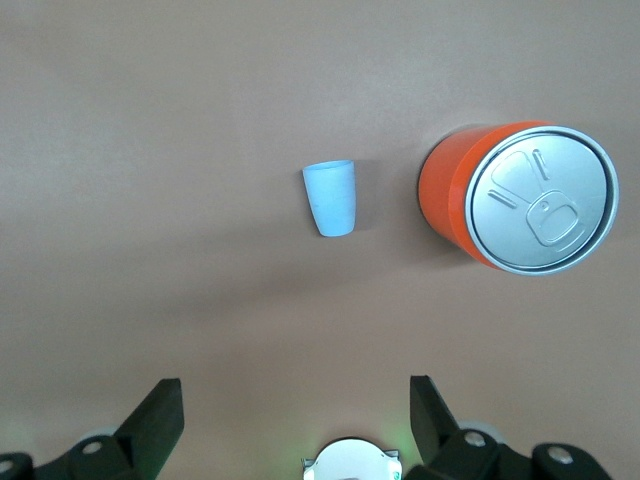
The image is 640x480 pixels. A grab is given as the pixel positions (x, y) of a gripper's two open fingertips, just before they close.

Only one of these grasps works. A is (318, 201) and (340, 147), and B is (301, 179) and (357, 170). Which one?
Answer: B

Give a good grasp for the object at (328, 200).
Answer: [[302, 182], [358, 174]]

